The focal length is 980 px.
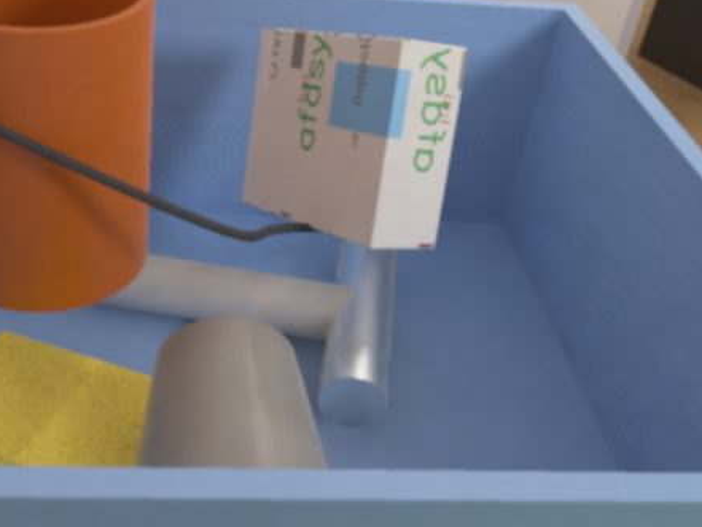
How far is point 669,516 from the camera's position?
225 mm

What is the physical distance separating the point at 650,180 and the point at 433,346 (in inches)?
4.56

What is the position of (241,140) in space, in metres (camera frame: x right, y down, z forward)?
(-0.054, -0.060, 0.482)

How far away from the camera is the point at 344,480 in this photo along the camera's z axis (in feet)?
0.69

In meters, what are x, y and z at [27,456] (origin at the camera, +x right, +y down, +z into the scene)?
(-0.104, 0.062, 0.306)

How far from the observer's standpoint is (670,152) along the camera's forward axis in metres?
0.37

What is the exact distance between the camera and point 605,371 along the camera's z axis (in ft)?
1.35

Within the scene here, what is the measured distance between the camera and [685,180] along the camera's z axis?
0.36m

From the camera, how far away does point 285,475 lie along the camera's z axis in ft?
0.69

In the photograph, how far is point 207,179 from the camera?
0.49 meters

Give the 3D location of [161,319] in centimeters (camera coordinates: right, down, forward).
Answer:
(-8.4, 2.5, 42.8)

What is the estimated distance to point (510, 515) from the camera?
217 mm

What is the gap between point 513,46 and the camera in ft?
1.56
